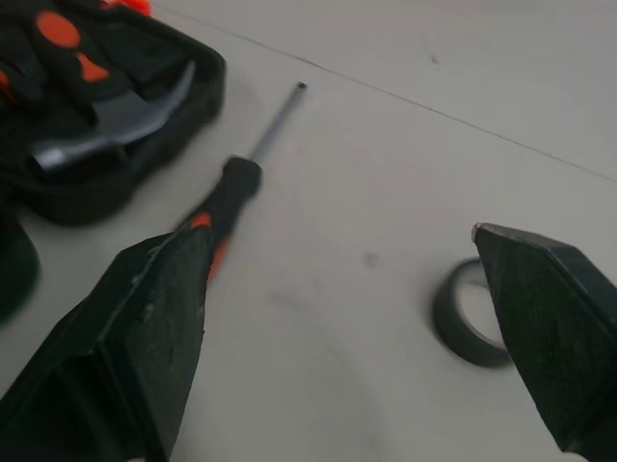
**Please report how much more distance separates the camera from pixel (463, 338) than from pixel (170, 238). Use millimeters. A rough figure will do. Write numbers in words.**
ninety-one millimetres

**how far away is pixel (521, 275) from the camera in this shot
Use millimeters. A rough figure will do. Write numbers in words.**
seventy-seven millimetres

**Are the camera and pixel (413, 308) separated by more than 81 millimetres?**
yep

